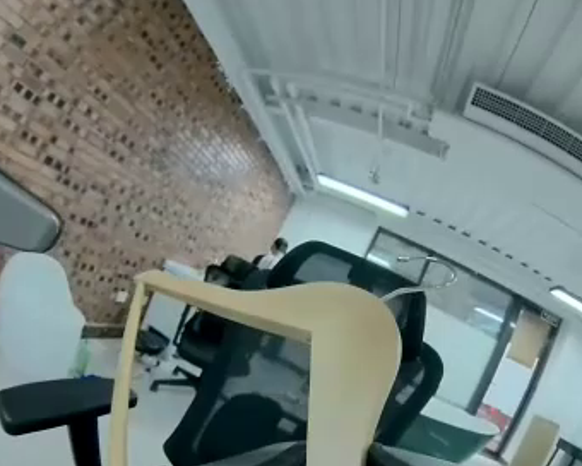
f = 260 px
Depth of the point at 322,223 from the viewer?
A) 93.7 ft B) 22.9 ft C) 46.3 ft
B
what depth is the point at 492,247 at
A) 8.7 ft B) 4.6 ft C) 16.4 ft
C
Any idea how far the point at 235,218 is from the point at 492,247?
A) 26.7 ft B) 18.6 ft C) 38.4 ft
B
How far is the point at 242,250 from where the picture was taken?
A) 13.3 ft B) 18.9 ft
B
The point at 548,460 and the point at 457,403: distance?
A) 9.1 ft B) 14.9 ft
A
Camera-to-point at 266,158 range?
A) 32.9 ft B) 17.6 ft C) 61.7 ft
B
